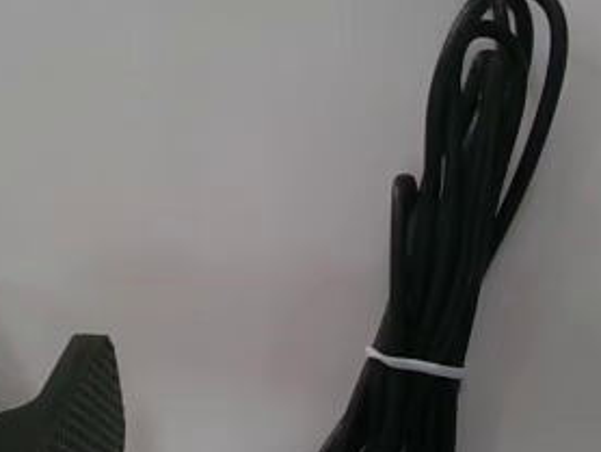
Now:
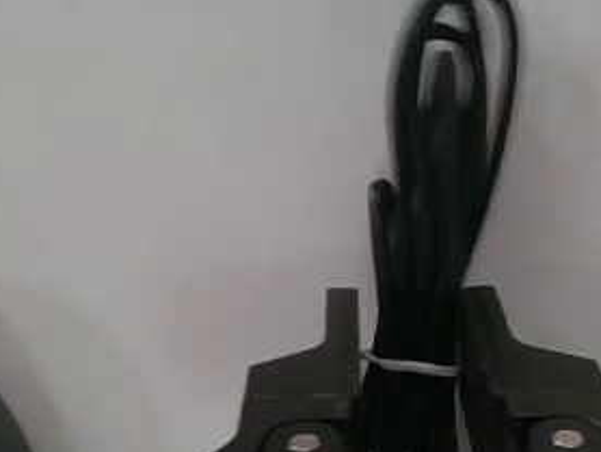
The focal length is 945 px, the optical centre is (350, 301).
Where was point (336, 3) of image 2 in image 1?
out of view
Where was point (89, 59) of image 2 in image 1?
[93, 47]
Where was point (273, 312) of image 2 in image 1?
[287, 313]
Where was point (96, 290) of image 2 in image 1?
[96, 291]
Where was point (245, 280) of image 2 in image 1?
[255, 283]
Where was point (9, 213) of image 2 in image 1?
[5, 207]
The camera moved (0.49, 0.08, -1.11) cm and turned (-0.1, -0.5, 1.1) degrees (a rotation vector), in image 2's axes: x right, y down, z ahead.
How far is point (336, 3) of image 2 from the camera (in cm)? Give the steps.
Match in image 1: out of view, so can't triangulate
Estimated depth ≈ 20.0 cm
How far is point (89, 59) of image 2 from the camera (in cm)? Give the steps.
Match in image 1: (93, 47)
Lens distortion: small
Without the rotation = (93, 47) rotated by (0.1, 0.5, -1.1) degrees = (97, 51)
Shift in x = 97 - 89 = 8 px, too small to triangulate
Estimated depth ≈ 21.2 cm
